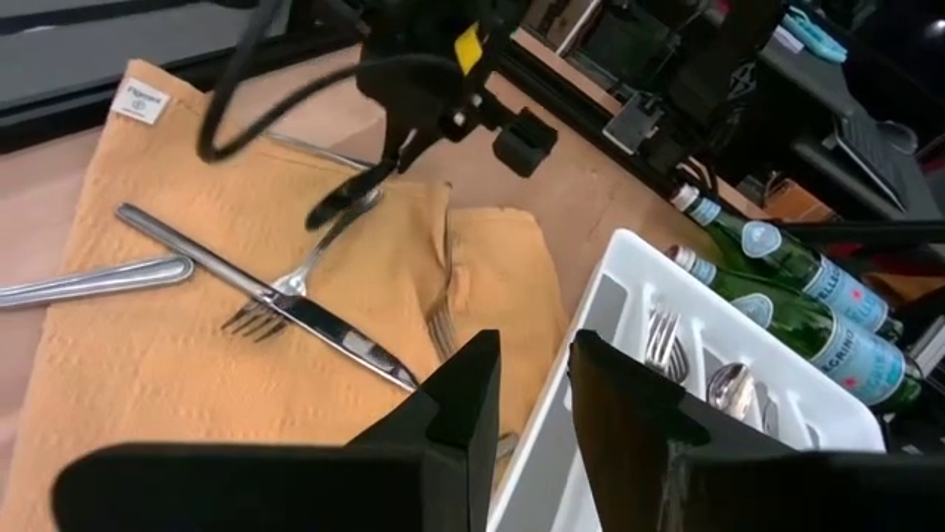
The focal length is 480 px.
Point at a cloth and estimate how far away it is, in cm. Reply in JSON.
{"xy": [145, 376], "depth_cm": 25.1}
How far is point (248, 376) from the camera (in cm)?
27.2
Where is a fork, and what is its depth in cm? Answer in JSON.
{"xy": [254, 322], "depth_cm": 29.1}
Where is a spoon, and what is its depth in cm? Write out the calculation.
Pixel: (730, 393)
Edge pixels: (711, 377), (753, 398)
Apparent size = √((753 - 711)² + (398 - 377)²) = 47 px
Physical size ≈ 4.0 cm
Distance from the camera = focal length × physical size / apparent size = 480 × 4.0 / 47 = 40.9 cm
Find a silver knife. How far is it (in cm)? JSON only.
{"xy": [300, 309], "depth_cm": 30.9}
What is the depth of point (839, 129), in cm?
83.6
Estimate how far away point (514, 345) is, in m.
0.370
